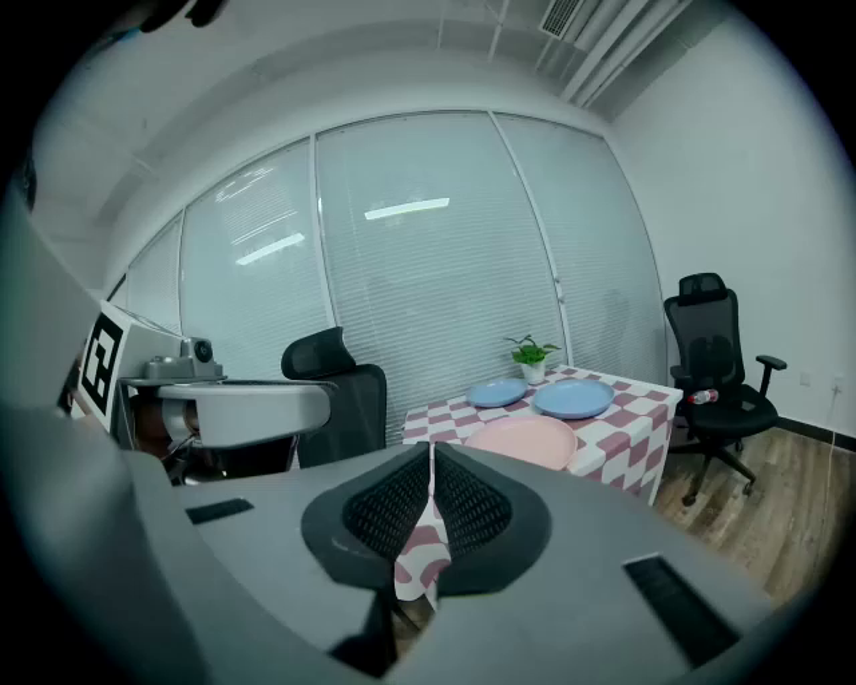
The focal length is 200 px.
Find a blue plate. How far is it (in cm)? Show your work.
Pixel: (498, 394)
Opposite edges: (467, 399), (527, 387)
Size in pixels = √((527 − 467)² + (399 − 387)²) = 61 px
True size ≈ 24.7 cm
Distance from the camera = focal length × true size ÷ size in pixels = 200 × 24.7 ÷ 61 = 81.0 cm
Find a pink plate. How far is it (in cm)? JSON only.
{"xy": [542, 440], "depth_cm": 43.1}
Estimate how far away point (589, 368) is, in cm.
98.0
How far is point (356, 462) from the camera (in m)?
0.08
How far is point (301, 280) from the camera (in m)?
0.83
